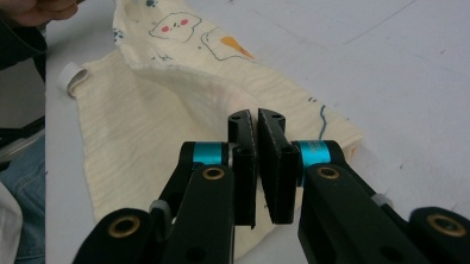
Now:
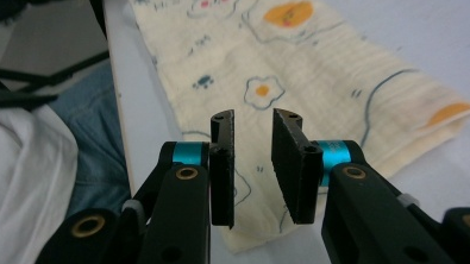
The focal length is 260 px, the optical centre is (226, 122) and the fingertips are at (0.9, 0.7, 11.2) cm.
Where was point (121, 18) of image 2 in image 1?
[57, 87]
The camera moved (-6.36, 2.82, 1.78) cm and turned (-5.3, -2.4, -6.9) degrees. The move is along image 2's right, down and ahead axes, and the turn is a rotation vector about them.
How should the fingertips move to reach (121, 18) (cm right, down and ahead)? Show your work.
Match in image 1: (57, 87)
Lens distortion: small
Without the rotation = (57, 87) rotated by (5.3, 2.4, 6.9) degrees = (76, 44)
Disparity in x = 76 - 121 = -45 px
Pixels from centre = 76 - 226 = -150 px
Depth = (focal length * move right - pixels from centre * move ahead) / disparity = (260 * (-6.36) - (-150) * 1.78) / (-45) = (-1653.6 - (-267)) / (-45) = -1386.6 / (-45) = 30.8 cm
Right of the camera: about -12.5 cm
Down from the camera: about -12.4 cm
From the fingertips = (right, down, depth) - fingertips = (-12.5, -12.4, 30.8) - (0.9, 0.7, 11.2) = (-13.4, -13.1, 19.6) cm
If I closed now, would that point be between the fingertips? no
